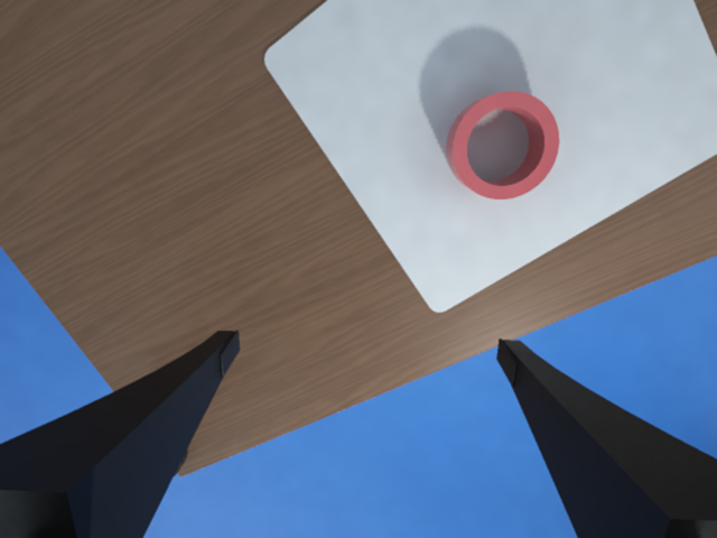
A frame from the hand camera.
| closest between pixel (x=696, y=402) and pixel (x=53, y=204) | pixel (x=53, y=204) |
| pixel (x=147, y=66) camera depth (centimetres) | 46.3 |
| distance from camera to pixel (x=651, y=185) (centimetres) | 47.0 |
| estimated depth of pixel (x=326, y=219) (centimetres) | 50.5 |
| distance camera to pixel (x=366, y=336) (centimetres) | 55.0 |
